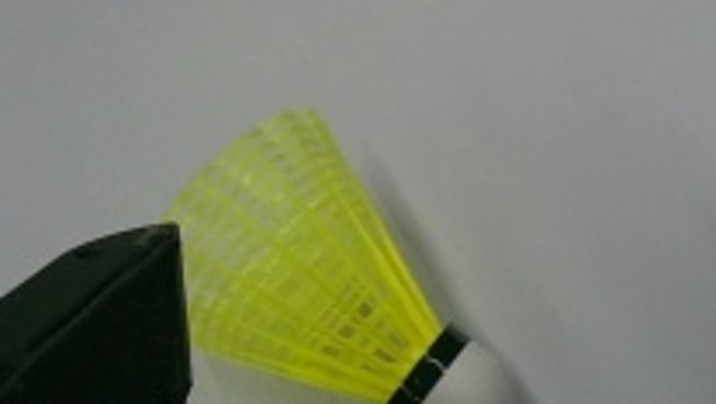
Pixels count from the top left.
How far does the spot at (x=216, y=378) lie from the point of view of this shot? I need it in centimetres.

19.5 cm

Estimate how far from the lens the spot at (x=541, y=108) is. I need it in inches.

9.0 in

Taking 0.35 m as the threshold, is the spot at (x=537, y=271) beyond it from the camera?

no

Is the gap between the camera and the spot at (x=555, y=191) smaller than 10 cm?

no

